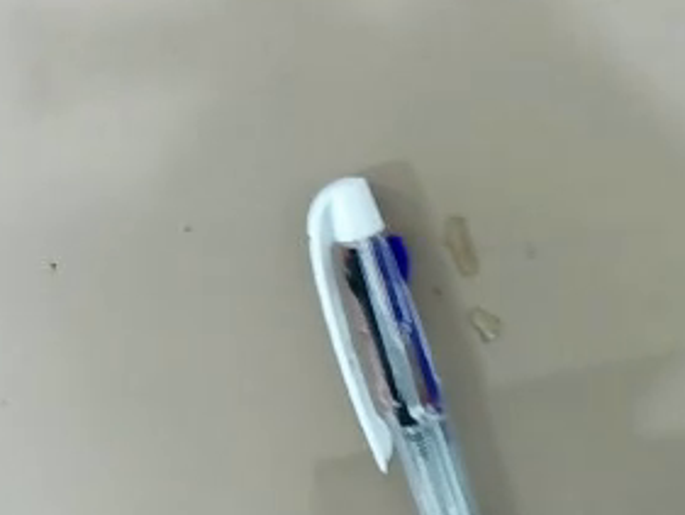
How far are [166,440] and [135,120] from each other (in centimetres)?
5.8

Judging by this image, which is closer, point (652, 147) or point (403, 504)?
point (652, 147)

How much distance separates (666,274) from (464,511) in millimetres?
52

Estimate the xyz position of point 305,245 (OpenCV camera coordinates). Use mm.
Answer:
(-6, -2, 143)

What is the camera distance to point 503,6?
0.13m

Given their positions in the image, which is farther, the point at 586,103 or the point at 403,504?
the point at 403,504

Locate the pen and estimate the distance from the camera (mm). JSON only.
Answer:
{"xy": [415, 455], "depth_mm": 143}

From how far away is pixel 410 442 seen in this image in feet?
0.47

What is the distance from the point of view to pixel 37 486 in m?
0.17

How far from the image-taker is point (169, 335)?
151 millimetres

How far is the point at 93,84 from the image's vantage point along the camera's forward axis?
0.459 ft

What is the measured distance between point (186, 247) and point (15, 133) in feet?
0.12

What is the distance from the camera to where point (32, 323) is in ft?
0.51

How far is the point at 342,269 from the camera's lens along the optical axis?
136mm

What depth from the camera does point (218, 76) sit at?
5.38 inches

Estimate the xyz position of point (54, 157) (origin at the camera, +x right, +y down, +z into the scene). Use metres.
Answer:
(-0.049, -0.017, 0.145)
